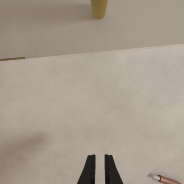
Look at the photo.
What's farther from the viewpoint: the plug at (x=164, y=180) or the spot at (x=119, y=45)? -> the spot at (x=119, y=45)
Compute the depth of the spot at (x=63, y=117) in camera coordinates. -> 16.7 cm
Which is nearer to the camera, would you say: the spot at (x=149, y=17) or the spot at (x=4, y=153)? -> the spot at (x=4, y=153)
